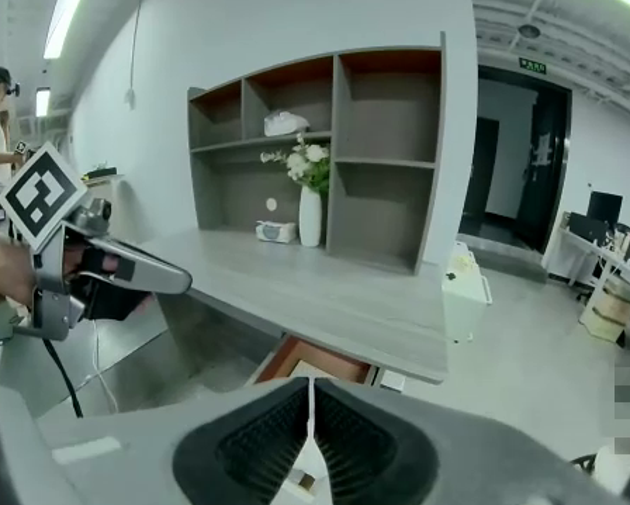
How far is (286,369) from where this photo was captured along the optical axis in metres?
0.397

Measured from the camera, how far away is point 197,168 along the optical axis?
0.797 m

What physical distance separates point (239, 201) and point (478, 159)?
4.906 metres

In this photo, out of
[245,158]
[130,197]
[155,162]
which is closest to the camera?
[245,158]

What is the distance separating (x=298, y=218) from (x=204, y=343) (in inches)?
30.90

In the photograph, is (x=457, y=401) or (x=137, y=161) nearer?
(x=457, y=401)

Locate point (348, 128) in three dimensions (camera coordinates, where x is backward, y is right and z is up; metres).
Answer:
(-0.560, 0.092, 0.350)

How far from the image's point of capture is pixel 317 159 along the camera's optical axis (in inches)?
21.23

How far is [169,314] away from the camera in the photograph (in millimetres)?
763

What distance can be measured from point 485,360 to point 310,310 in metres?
1.407

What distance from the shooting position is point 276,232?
71.0 centimetres

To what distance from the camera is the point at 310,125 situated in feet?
2.072

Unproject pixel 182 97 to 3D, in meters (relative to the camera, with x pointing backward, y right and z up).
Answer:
(-0.845, -0.649, 0.785)

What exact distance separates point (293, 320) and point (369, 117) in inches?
22.58

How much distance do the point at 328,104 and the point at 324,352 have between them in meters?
0.685

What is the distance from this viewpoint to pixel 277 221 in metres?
0.819

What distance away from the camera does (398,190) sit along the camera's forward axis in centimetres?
58.7

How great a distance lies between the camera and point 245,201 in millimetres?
860

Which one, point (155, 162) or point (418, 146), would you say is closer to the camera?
point (418, 146)

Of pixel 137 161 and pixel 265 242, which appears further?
pixel 137 161

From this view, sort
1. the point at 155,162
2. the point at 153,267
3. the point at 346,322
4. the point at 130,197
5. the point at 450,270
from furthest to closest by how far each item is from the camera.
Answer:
the point at 130,197
the point at 155,162
the point at 450,270
the point at 346,322
the point at 153,267

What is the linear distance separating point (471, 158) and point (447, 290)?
568mm

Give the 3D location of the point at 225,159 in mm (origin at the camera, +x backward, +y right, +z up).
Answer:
(-825, -369, 393)
